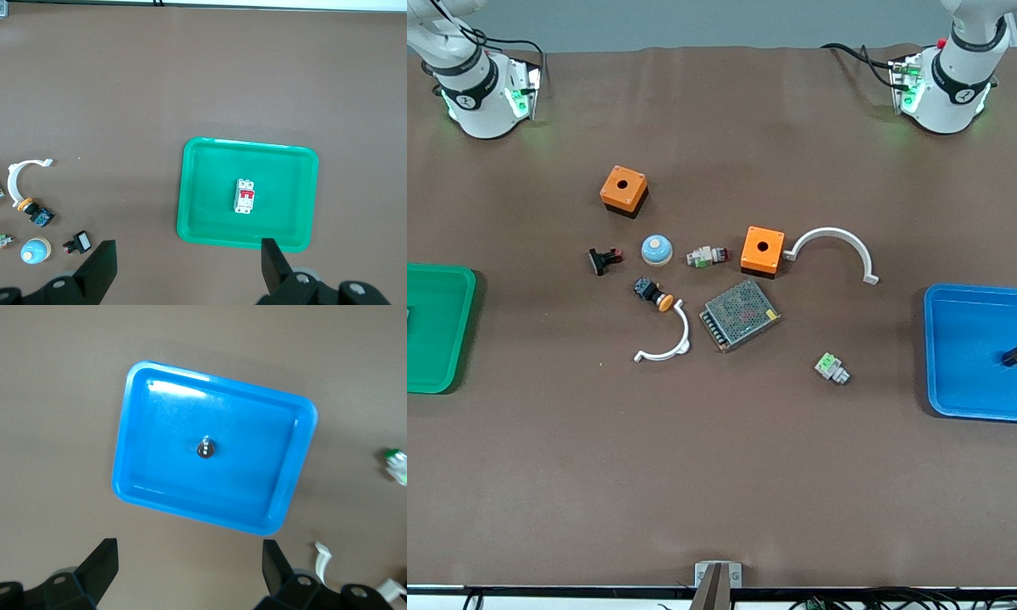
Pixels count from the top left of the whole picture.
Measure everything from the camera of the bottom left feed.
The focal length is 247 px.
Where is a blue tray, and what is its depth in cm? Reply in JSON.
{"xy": [136, 489], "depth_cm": 49.1}
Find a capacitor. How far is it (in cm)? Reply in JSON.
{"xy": [205, 448], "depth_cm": 42.5}
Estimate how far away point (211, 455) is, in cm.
42.8
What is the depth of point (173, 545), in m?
0.522
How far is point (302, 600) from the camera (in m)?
0.091
